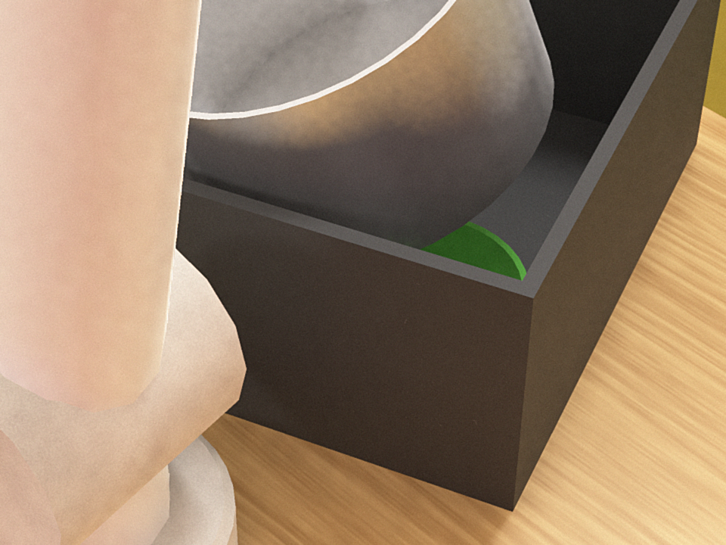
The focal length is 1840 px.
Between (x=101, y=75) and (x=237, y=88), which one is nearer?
(x=101, y=75)

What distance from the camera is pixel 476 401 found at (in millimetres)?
713

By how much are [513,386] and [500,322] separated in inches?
1.25

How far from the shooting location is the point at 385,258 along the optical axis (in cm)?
68.3

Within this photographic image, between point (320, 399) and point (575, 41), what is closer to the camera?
point (320, 399)

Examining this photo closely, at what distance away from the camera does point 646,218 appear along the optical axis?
843 millimetres

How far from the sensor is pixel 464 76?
27.87 inches

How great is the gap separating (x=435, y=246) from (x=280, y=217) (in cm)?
15.2

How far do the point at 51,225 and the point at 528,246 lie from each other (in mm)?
359

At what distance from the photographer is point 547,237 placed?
27.11 inches

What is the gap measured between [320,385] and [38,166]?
24.6 cm

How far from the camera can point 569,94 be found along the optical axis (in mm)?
925

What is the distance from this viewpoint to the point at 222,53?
0.838 metres

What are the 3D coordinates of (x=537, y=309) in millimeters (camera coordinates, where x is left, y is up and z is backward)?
(-64, -14, -676)

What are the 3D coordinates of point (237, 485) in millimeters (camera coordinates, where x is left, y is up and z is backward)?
(51, -87, -755)

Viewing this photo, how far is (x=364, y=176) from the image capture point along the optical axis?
2.341 ft

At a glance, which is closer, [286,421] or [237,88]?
[286,421]

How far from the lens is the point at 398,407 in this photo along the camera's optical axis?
735 millimetres

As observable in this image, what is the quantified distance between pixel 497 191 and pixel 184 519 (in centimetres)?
18.4

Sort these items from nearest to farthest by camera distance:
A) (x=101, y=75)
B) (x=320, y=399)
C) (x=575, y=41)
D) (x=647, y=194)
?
(x=101, y=75), (x=320, y=399), (x=647, y=194), (x=575, y=41)

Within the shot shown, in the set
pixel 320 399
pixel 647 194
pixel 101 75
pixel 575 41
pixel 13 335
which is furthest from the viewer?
pixel 575 41

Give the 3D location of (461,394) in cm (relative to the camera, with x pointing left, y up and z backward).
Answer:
(-3.8, -4.7, -71.4)

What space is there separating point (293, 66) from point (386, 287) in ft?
0.620
